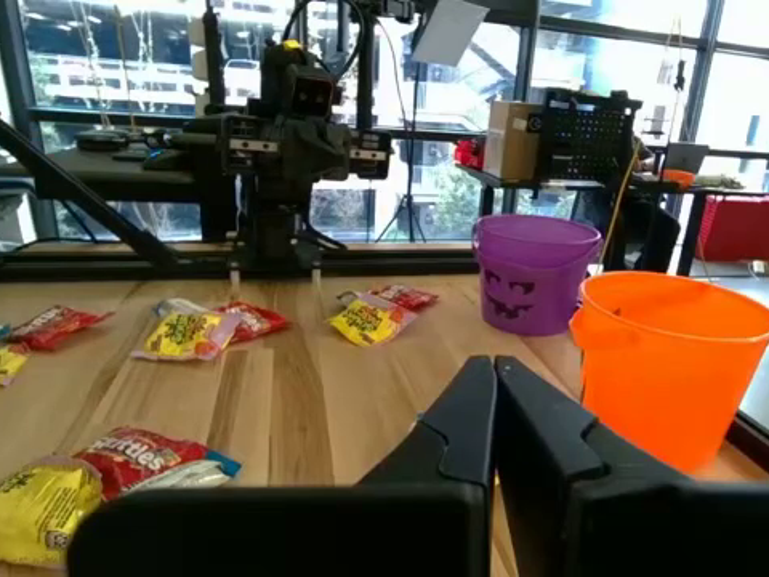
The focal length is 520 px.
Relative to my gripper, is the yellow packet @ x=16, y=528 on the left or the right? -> left
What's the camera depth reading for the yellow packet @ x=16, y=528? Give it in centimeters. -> 27.0 centimeters
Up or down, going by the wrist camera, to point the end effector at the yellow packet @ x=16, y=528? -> down
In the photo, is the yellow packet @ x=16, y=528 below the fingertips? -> yes
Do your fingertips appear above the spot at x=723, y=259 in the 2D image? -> no
